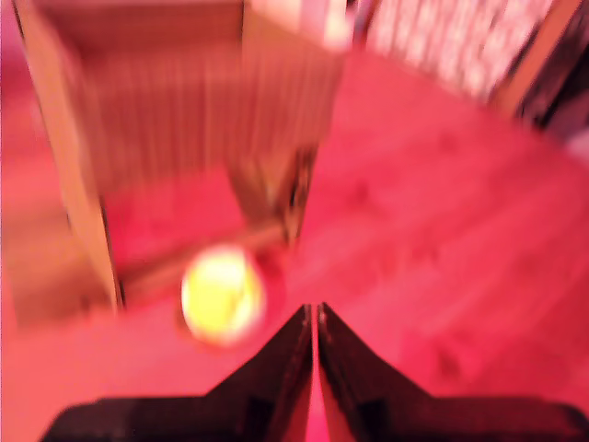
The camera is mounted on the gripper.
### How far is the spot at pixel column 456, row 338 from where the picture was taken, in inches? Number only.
12.5

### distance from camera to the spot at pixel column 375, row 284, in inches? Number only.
13.5

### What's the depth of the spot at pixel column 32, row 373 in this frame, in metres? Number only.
0.249

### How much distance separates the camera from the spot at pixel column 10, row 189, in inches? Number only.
13.9

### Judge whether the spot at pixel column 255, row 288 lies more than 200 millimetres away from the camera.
Yes.

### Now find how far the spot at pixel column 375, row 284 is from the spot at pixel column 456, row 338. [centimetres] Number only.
7.1

